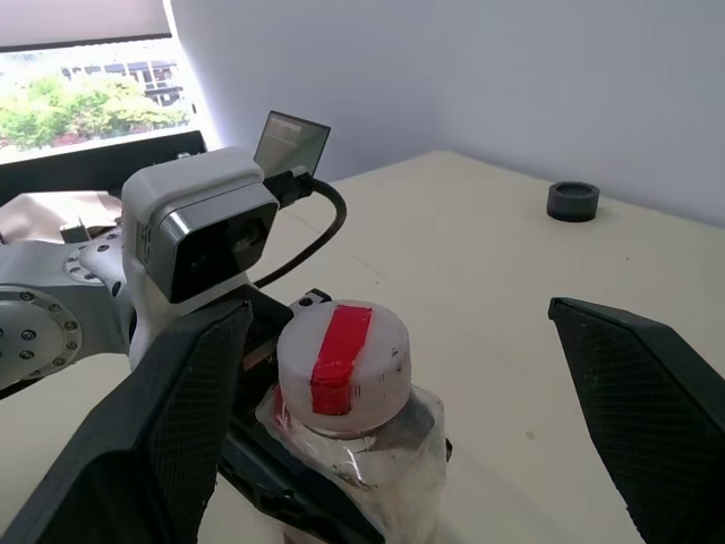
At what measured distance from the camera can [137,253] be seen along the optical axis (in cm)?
16.4

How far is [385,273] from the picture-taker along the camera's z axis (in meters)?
0.54

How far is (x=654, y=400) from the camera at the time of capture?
6.9 cm

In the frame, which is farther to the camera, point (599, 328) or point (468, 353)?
point (468, 353)

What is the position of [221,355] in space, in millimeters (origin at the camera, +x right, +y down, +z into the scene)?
(-26, 16, 84)

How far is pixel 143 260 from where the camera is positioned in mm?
165

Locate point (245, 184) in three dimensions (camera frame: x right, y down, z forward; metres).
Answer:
(-0.041, -0.033, 0.163)

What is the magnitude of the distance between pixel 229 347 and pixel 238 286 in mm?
114

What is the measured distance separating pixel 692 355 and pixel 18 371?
0.29 m

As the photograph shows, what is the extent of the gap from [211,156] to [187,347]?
11.1cm

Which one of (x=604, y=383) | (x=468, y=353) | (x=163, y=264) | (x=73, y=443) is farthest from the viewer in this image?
(x=468, y=353)

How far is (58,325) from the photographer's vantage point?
0.789 feet

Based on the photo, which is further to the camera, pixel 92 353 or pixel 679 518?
pixel 92 353

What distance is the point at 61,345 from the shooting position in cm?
24.6

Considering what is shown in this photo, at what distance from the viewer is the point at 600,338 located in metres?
0.08

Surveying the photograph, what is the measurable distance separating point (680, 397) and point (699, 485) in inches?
0.45

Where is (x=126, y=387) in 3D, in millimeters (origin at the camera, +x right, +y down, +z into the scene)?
(-34, 17, 65)

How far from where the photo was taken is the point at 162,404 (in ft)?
0.20

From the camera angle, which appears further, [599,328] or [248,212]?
[248,212]

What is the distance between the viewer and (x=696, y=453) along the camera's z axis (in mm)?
61

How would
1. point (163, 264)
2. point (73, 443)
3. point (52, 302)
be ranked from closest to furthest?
point (73, 443) < point (163, 264) < point (52, 302)

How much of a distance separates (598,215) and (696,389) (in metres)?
0.65

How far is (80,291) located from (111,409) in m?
0.21
